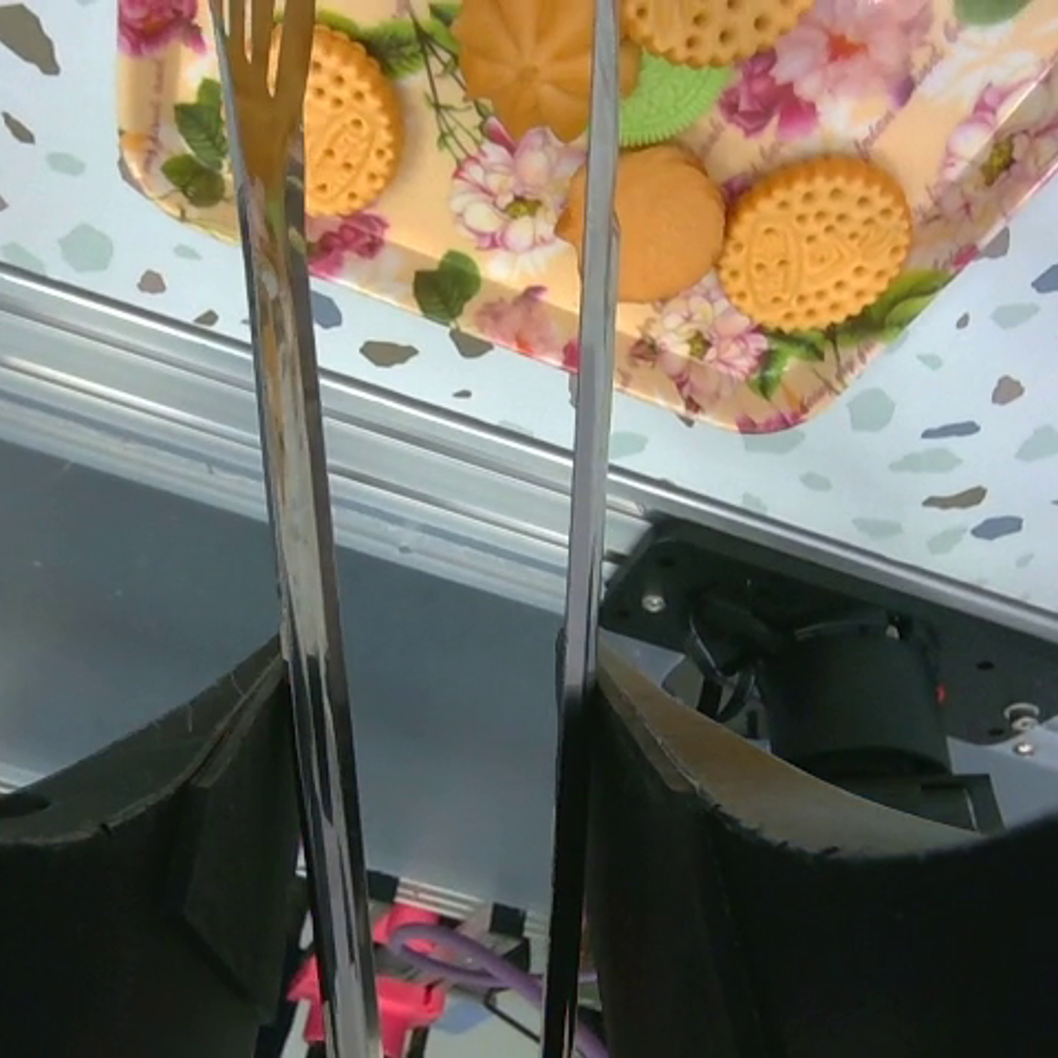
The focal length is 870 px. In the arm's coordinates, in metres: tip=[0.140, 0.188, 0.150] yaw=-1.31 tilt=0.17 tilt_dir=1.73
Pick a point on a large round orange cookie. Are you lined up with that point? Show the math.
Large round orange cookie: at (523, 49)
Where the gripper would land: (436, 646)
Gap right in the picture ≈ -0.001 m
Gap up in the picture ≈ 0.053 m
Picture right, in the arm's axes = (cos(yaw), sin(yaw)) = (cos(-1.31), sin(-1.31)) = (0.258, -0.966)
Picture up, in the arm's axes = (-sin(yaw), cos(yaw)) = (0.966, 0.258)
Move = gap right × picture right + gap up × picture up = -0.001 × (0.258, -0.966) + 0.053 × (0.966, 0.258) = (0.051, 0.015) m
Goal = tip + move = (0.140, 0.188) + (0.051, 0.015) = (0.191, 0.203) m
Length of the move = √(0.051² + 0.015²) = 0.053 m
Lined up (within 0.02 m)? 0.053 ≥ 0.02, so no
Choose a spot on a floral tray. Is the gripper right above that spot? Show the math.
Floral tray: at (968, 98)
Where the gripper would land: (436, 646)
Gap right in the picture ≈ 0.100 m
Gap up in the picture ≈ 0.042 m
Picture right, in the arm's axes = (cos(yaw), sin(yaw)) = (cos(-1.31), sin(-1.31)) = (0.258, -0.966)
Picture up, in the arm's axes = (-sin(yaw), cos(yaw)) = (0.966, 0.258)
Move = gap right × picture right + gap up × picture up = 0.100 × (0.258, -0.966) + 0.042 × (0.966, 0.258) = (0.066, -0.086) m
Goal = tip + move = (0.140, 0.188) + (0.066, -0.086) = (0.206, 0.102) m
Length of the move = √(0.066² + (-0.086)²) = 0.108 m
Lined up (within 0.02 m)? 0.108 ≥ 0.02, so no
